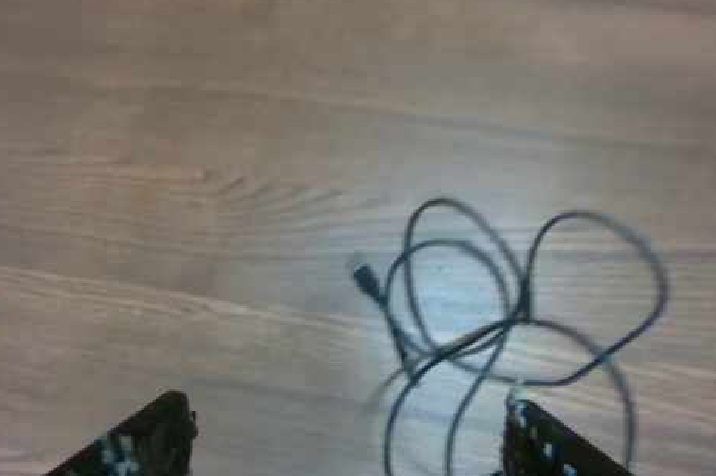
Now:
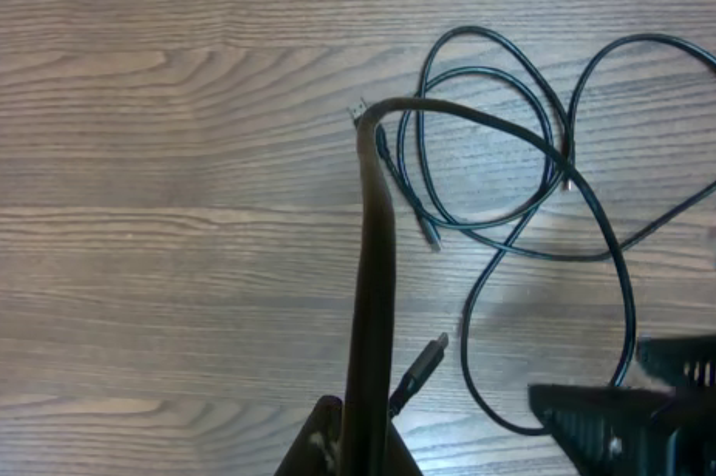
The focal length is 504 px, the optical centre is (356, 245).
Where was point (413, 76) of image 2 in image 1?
[399, 223]
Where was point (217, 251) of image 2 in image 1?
[211, 336]
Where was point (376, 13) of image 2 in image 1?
[375, 170]
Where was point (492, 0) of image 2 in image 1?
[462, 176]
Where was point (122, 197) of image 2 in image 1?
[140, 278]
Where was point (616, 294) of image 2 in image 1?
hidden
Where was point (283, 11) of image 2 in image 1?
[304, 157]
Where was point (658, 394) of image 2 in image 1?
moved
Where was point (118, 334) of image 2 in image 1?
[102, 400]
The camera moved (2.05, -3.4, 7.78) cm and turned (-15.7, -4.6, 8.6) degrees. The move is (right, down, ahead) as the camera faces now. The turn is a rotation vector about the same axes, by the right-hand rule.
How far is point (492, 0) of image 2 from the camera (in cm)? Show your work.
Same point in image 1: (462, 176)
Lens distortion: small
With the camera's turn undone = (462, 176) rotated by (15.7, 4.6, -8.6) degrees = (492, 3)
Shift in y = 3 - 0 = 3 px, too small to triangulate
Estimated depth ≈ 36.6 cm
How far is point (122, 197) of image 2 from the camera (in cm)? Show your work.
Same point in image 1: (140, 278)
Lens distortion: small
With the camera's turn undone = (140, 278) rotated by (15.7, 4.6, -8.6) degrees = (181, 169)
Shift in x = 181 - 122 = 59 px
Pixels from centre = 181 - 356 = -175 px
Depth = (focal length * move right - pixels from centre * move ahead) / shift = (504 * 2.05 - (-175) * 7.78) / 59 = (1033.2 - (-1361.5)) / 59 = 2394.7 / 59 = 40.6 cm
